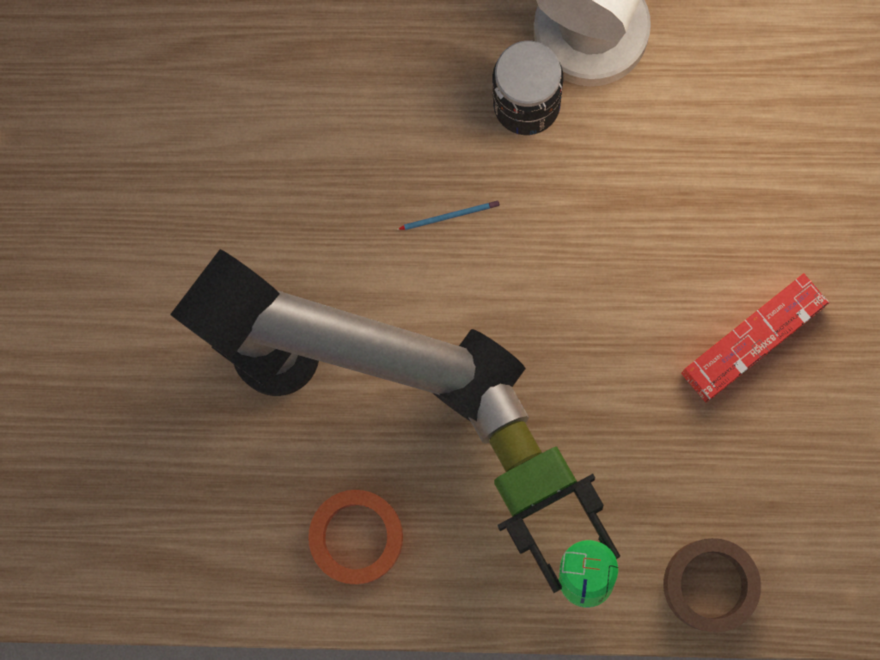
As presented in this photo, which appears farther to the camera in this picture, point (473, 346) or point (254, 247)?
point (254, 247)

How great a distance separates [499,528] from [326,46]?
65.6cm

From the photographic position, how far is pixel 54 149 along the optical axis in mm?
1869

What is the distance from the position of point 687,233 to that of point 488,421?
36.2 cm

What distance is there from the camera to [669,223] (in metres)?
1.816

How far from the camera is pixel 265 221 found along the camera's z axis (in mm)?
1840

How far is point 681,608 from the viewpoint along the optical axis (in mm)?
1689

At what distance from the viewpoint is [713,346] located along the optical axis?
5.734 feet

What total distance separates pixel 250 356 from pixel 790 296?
0.638 m

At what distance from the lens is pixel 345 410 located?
1795 millimetres

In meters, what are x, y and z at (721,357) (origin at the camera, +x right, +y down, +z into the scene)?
(0.331, 0.033, 1.745)

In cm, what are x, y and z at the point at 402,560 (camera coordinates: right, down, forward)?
(-4.4, 27.4, 176.0)

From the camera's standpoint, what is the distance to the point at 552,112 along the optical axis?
1.786 m

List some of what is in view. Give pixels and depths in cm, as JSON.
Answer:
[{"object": "box", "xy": [754, 338], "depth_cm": 174.7}, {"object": "pen", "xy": [449, 215], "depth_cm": 182.3}]

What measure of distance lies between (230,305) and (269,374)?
0.593 feet

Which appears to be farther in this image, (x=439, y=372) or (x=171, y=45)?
(x=171, y=45)

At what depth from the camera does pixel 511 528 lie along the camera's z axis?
164.5 centimetres
